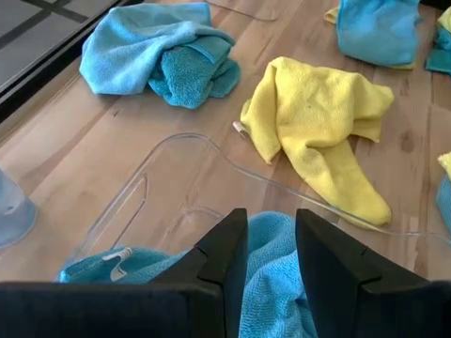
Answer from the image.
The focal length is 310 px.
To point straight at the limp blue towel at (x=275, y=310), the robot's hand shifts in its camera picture down.
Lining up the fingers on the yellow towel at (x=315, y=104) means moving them 2.9 inches right and 0.2 inches up.
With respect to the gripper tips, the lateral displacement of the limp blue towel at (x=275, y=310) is 0.5 inches right.
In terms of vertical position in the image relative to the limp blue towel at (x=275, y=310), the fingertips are further up.
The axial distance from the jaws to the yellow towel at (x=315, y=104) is 11.5 inches.
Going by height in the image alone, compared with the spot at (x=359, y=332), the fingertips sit higher.
